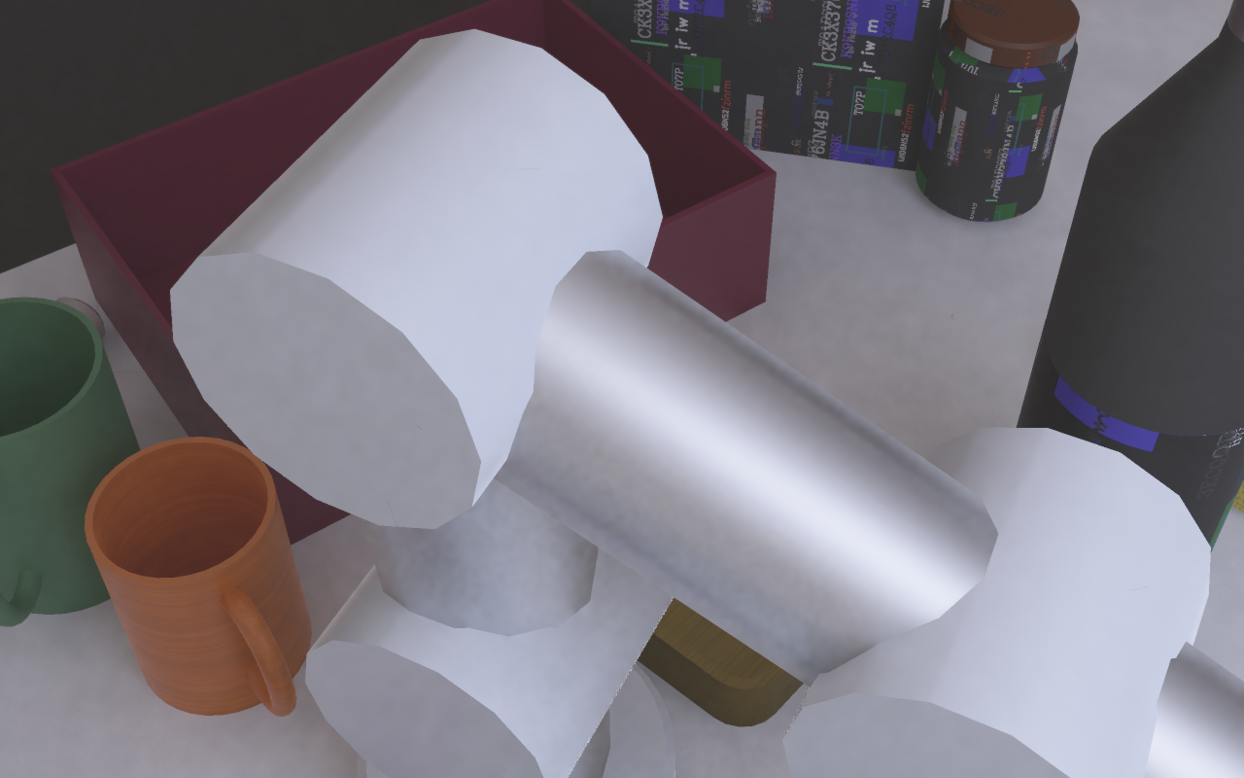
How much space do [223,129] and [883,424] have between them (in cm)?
36.8

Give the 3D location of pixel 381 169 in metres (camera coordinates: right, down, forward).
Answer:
(-0.060, -0.055, 0.389)

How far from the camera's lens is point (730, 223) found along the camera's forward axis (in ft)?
2.499

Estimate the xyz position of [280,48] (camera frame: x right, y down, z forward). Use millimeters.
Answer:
(-277, -276, 1268)

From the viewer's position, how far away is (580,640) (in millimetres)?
504

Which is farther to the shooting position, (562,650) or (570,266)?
(562,650)

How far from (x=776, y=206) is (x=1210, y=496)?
351 millimetres

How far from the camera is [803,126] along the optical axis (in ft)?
2.915

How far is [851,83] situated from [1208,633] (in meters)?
0.353

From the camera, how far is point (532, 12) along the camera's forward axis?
87.9 centimetres

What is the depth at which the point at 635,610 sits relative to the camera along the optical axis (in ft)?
1.726

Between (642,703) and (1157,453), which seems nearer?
(1157,453)

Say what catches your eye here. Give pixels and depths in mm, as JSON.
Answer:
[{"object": "jar", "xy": [996, 105], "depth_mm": 800}]

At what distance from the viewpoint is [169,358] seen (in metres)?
0.707

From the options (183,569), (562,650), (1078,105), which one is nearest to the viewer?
(562,650)

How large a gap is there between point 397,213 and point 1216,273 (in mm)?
271

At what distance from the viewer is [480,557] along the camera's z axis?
0.461 metres

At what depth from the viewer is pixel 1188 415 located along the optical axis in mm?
545
